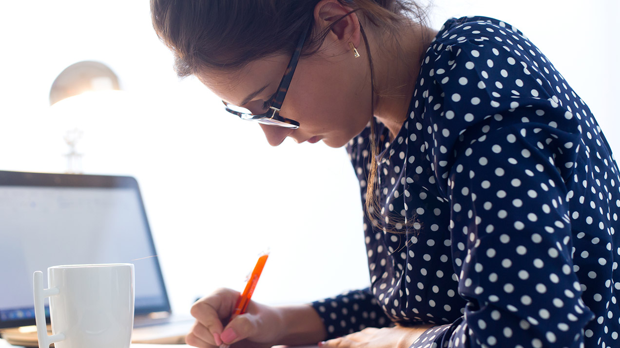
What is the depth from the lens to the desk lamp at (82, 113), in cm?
121.3
